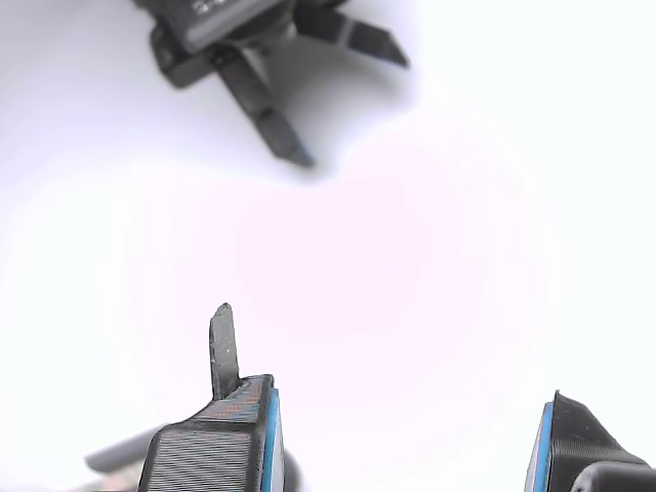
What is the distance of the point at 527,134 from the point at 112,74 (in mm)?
321

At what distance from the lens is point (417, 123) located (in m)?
0.420

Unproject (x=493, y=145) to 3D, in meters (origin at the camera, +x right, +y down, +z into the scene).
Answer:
(0.090, -0.069, 0.402)

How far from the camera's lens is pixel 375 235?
403 millimetres

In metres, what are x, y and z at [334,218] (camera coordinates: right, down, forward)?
(-0.003, -0.025, 0.414)

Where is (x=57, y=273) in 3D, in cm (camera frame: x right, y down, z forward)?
(-19.8, 0.7, 46.1)

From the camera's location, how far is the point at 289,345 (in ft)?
1.296

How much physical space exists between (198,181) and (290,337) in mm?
126

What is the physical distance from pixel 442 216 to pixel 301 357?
111 mm

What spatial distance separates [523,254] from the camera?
14.77 inches

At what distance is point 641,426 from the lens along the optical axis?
1.069ft

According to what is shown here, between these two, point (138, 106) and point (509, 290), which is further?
point (138, 106)

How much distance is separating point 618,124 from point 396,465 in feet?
0.769

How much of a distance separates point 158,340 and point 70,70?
0.264m

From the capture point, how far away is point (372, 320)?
0.387 m

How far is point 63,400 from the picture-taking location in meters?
0.425

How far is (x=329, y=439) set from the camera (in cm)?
37.1

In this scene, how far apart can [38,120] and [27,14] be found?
15.5 centimetres

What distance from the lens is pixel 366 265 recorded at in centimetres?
39.9
